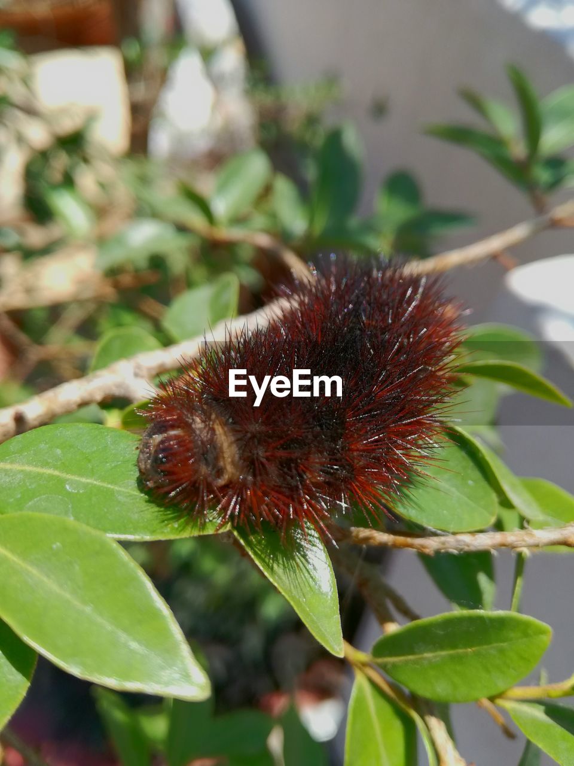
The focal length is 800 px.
In the real world, how wide is the green leaf at column 463, row 653? A rough figure will do. approximately 15 millimeters
how long is the green leaf at column 463, row 653
A rough figure will do. approximately 29 millimeters
What's the depth of the thin stem at column 518, row 580 in this frame? A rough figure will do. approximately 143 millimeters
